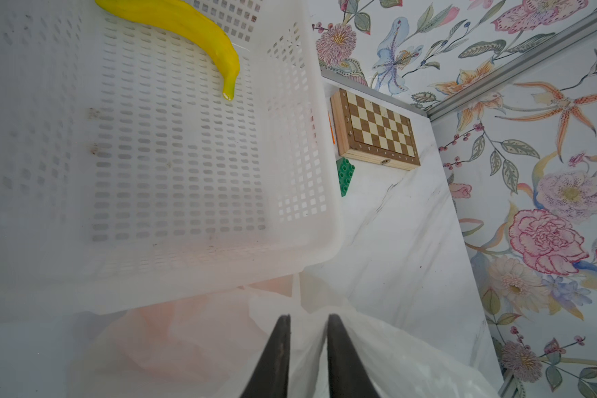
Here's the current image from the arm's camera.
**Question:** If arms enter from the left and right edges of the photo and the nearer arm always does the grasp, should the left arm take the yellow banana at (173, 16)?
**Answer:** Yes.

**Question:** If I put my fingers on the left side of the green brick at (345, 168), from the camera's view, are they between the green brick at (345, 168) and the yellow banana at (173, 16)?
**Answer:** Yes.

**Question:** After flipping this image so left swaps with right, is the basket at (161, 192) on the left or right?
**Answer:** Right.

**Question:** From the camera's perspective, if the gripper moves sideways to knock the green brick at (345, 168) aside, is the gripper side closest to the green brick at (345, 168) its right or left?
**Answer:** Right.

